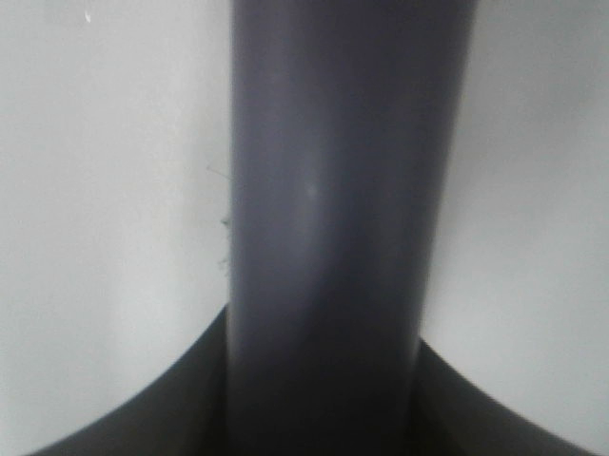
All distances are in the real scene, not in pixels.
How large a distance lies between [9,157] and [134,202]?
0.146ft

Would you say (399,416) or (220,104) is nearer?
(399,416)

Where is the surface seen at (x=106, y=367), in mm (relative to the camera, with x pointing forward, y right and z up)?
(192, -79, -63)

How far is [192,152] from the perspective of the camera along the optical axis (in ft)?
0.524

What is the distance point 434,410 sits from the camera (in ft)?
0.273

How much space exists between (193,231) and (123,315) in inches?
1.84

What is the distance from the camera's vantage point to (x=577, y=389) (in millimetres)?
182

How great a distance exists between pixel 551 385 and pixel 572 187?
7.8 cm

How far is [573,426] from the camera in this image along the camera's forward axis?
18.8 cm

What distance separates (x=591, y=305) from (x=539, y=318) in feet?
0.059

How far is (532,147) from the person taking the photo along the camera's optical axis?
152mm

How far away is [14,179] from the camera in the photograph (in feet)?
0.548

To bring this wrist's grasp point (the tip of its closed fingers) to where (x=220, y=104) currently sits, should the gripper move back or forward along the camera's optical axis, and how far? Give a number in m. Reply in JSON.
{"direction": "forward", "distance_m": 0.033}

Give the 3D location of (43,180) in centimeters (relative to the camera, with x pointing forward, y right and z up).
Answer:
(16.7, -9.1, 1.1)

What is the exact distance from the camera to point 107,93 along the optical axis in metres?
0.155

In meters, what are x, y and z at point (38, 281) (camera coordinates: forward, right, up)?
(0.181, -0.100, -0.027)

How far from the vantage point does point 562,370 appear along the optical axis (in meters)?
0.180

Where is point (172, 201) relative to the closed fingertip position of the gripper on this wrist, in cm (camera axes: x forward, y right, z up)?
(4.6, -4.6, 3.5)

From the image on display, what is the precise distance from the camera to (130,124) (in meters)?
0.158

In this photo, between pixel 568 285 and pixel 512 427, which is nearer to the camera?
pixel 512 427

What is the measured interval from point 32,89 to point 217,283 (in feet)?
0.292

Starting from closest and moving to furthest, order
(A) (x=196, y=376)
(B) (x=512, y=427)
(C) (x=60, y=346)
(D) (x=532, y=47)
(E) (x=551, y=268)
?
1. (B) (x=512, y=427)
2. (A) (x=196, y=376)
3. (D) (x=532, y=47)
4. (E) (x=551, y=268)
5. (C) (x=60, y=346)

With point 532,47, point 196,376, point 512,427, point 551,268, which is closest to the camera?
point 512,427

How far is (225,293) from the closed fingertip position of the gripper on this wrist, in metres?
0.064

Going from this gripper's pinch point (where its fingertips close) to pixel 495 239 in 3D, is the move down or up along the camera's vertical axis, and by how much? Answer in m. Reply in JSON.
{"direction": "up", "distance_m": 0.021}

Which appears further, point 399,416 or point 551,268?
point 551,268

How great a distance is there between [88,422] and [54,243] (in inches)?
4.88
